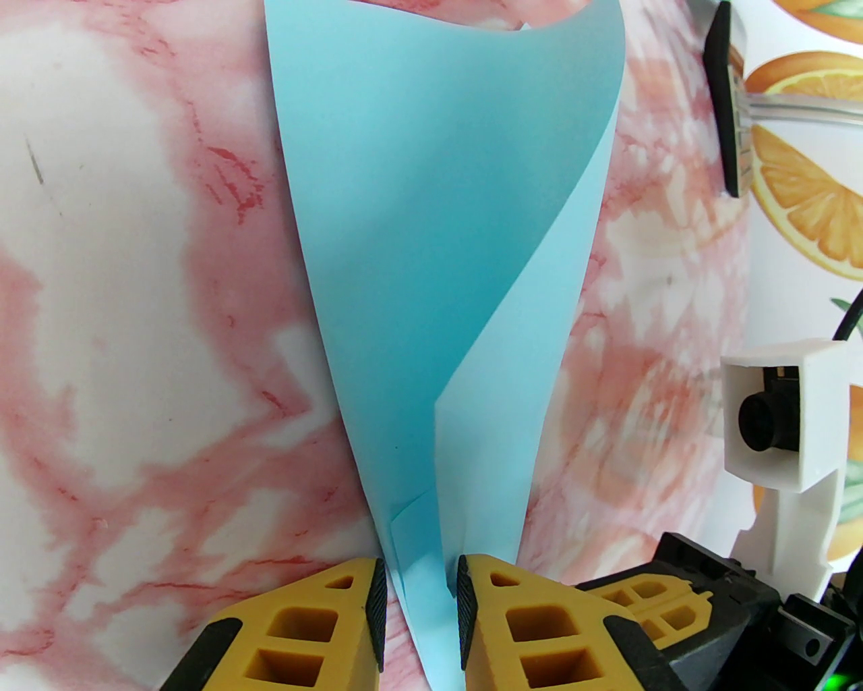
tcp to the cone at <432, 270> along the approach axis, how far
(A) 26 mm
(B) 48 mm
A

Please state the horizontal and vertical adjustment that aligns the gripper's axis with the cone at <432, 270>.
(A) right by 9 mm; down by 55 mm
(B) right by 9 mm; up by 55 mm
B

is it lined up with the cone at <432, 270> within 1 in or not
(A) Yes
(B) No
B

